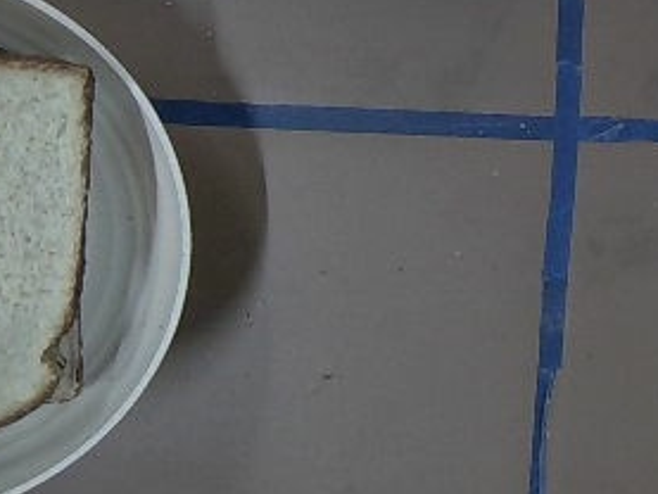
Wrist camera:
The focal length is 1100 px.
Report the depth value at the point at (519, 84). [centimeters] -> 42.9 centimeters
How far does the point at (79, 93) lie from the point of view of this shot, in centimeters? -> 41.2 centimeters
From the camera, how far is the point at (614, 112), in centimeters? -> 42.6 centimeters
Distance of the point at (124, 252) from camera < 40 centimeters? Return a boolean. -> false
